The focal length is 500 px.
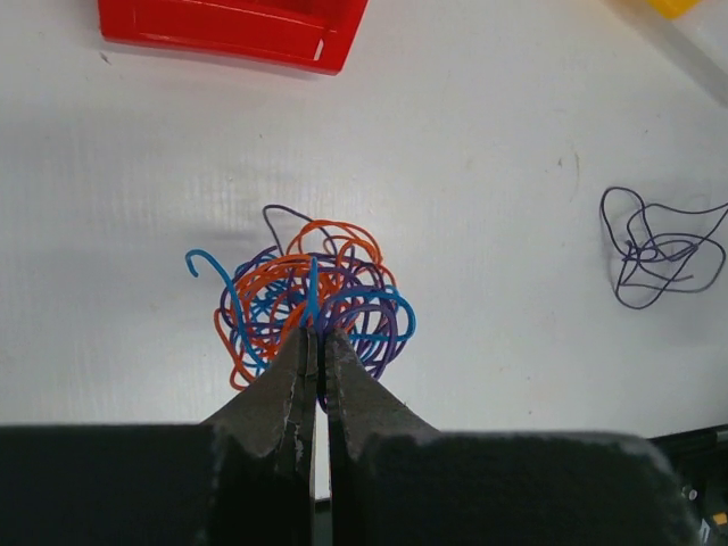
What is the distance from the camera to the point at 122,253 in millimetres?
265

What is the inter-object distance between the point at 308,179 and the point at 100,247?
126 mm

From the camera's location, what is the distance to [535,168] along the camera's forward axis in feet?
1.188

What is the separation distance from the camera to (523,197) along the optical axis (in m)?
0.362

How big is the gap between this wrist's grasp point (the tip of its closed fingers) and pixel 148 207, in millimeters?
171

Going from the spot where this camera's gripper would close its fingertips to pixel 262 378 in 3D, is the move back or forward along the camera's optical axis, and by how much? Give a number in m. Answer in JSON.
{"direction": "back", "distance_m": 0.051}

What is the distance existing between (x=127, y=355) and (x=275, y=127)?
15.9cm

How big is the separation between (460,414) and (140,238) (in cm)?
25.4

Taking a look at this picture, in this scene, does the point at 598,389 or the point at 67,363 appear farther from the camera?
the point at 598,389

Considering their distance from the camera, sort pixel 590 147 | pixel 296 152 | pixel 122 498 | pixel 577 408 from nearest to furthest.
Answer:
pixel 122 498
pixel 296 152
pixel 590 147
pixel 577 408

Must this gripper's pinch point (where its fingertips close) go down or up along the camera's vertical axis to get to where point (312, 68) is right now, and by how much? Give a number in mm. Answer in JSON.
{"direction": "up", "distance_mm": 129}

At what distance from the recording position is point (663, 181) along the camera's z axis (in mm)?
411

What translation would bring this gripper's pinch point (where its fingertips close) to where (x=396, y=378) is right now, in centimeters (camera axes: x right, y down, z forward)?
(3.5, 5.3, 19.5)

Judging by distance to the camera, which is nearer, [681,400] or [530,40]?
[530,40]

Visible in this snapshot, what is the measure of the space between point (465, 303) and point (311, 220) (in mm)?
129

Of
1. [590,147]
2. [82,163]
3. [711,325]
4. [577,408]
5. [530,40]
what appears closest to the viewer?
[82,163]

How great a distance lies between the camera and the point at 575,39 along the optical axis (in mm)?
359

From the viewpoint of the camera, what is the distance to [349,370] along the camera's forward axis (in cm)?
10.3

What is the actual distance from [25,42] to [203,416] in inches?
8.95

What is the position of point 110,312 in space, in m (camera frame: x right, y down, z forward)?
(-0.145, 0.022, 0.268)

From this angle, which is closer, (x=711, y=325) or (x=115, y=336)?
(x=115, y=336)

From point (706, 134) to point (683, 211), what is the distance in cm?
6.5

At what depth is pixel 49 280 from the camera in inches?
9.97

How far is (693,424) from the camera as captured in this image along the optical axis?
1.552 ft

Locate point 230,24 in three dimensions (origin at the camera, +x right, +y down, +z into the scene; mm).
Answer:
(-65, -120, 232)

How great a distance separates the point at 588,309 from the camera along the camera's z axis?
15.80 inches

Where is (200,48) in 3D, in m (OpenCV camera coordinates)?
(-0.082, -0.112, 0.238)
